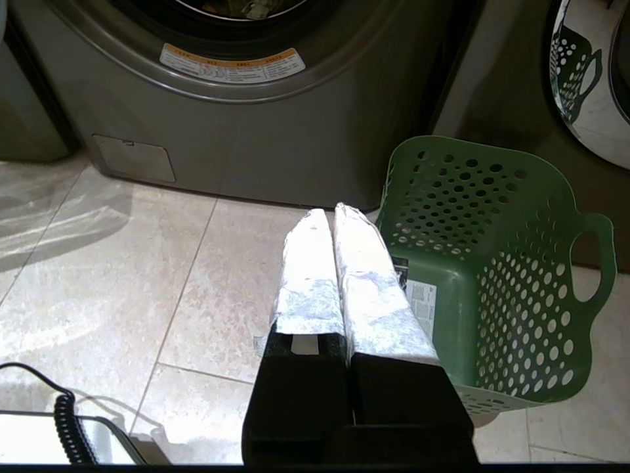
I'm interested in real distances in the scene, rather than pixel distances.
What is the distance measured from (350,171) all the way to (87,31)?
0.52m

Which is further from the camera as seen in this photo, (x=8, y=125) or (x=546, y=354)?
(x=8, y=125)

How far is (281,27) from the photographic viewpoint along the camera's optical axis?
690 mm

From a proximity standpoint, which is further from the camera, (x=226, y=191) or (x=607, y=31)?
(x=226, y=191)

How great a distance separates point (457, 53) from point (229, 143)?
16.82 inches

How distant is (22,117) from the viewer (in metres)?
0.86

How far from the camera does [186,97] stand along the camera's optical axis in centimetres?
72.7

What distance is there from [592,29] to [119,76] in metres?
0.70

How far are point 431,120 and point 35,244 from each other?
0.84 metres

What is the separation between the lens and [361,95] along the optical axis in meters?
0.69

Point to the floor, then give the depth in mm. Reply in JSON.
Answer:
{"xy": [71, 263], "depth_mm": 858}

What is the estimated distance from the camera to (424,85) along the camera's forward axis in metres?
0.70

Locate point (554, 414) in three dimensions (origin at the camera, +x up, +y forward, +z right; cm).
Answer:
(-32.3, 77.9, 43.3)

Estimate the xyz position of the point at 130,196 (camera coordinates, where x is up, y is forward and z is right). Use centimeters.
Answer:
(9.4, 96.1, -42.9)

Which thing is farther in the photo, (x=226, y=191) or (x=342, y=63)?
(x=226, y=191)

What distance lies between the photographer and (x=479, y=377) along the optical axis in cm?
78.8

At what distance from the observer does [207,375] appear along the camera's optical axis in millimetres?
763

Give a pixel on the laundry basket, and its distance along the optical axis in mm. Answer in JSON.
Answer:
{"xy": [498, 263], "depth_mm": 819}

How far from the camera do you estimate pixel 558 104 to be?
61.9 centimetres
